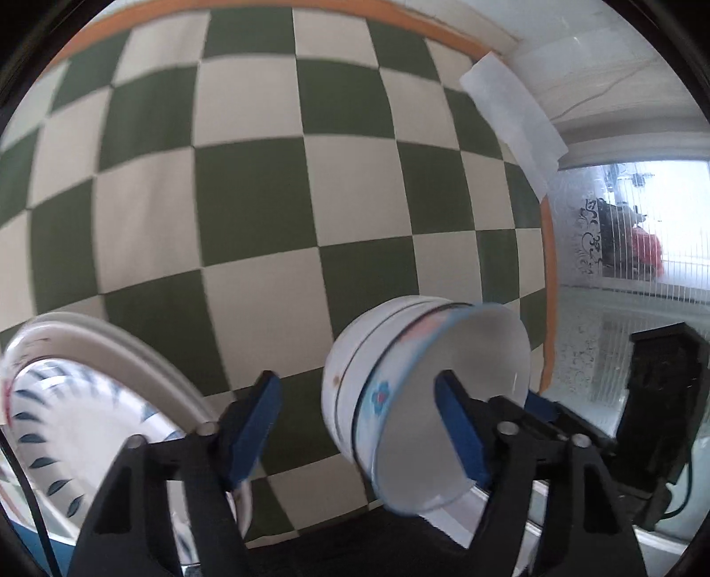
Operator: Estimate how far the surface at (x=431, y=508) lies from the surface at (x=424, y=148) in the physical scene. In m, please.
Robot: 0.250 m
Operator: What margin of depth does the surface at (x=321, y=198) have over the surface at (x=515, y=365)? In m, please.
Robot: 0.031 m
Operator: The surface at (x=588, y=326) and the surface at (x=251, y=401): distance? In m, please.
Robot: 0.535 m
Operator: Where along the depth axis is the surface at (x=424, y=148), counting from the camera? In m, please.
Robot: 0.196 m
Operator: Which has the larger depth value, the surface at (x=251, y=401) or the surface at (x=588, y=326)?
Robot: The surface at (x=588, y=326)
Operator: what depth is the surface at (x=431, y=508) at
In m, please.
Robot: 0.107 m
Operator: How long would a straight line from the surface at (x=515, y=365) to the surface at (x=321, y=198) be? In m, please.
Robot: 0.157 m
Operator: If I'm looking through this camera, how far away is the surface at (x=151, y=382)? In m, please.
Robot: 0.096 m
